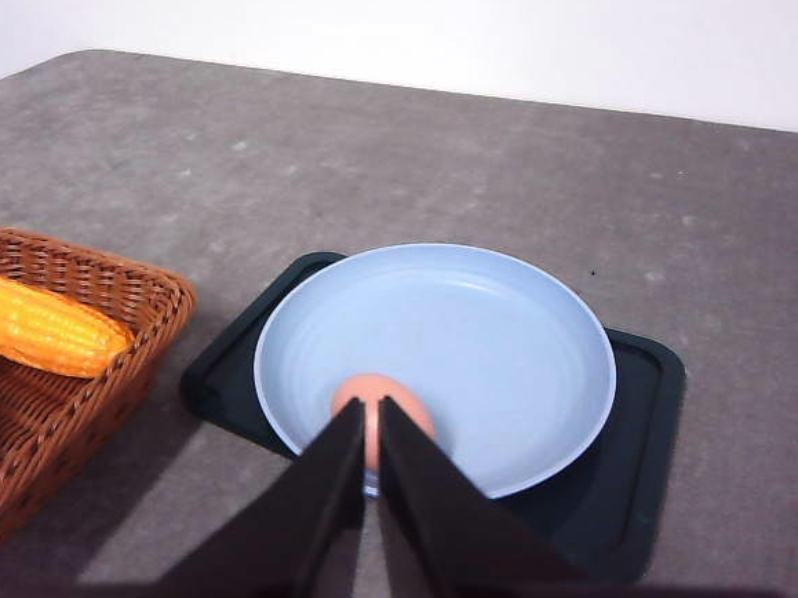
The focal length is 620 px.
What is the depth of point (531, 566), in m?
0.07
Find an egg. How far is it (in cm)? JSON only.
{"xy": [371, 387], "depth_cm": 31.3}
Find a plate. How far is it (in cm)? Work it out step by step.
Pixel: (502, 350)
Opposite edges: (266, 323), (612, 400)
Size in the image = √((612 - 266)² + (400 - 323)²) = 354 px
Real size ≈ 19.8 cm
Distance = focal length · real size / size in the image = 620 · 19.8 / 354 = 34.7 cm
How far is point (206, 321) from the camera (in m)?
0.43
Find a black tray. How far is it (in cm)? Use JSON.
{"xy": [597, 509], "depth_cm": 30.2}
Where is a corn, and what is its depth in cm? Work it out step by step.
Pixel: (33, 325)
Opposite edges: (21, 363), (45, 291)
Size in the image = √((45 - 21)² + (363 - 291)²) = 76 px
Real size ≈ 4.4 cm
Distance = focal length · real size / size in the image = 620 · 4.4 / 76 = 35.9 cm
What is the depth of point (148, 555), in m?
0.30
